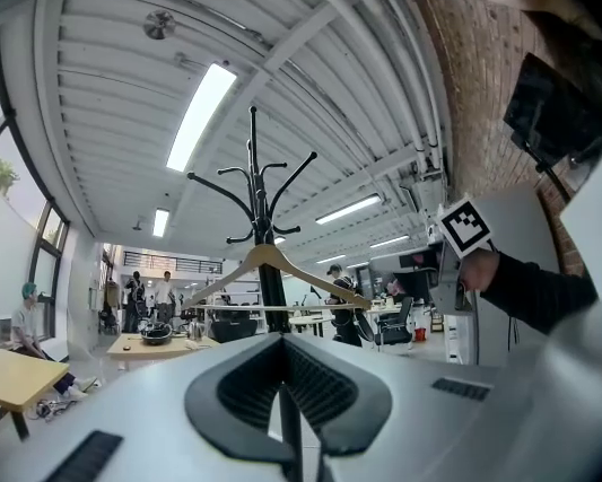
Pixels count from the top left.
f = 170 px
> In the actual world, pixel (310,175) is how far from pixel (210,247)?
2.94 m
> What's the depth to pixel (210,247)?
3.85 m
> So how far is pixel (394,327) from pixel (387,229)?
2.38 m
